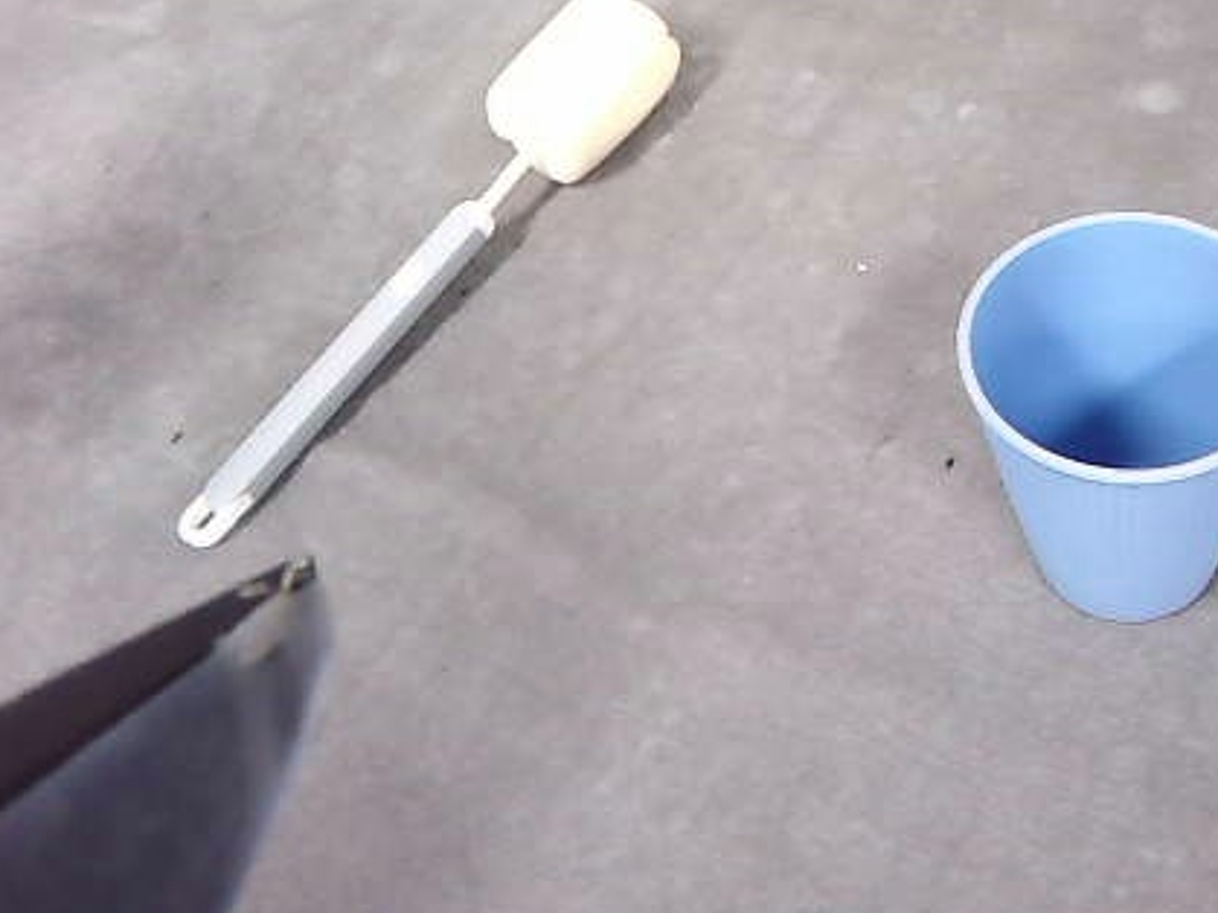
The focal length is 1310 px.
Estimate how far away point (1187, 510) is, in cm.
31.9
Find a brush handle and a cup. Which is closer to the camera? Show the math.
Brush handle: pixel (286, 431), depth ≈ 49.2 cm
Cup: pixel (1126, 344), depth ≈ 37.5 cm
Compare the depths: 37.5 < 49.2
Closer: cup
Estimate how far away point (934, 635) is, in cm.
40.5
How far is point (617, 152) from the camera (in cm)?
56.1
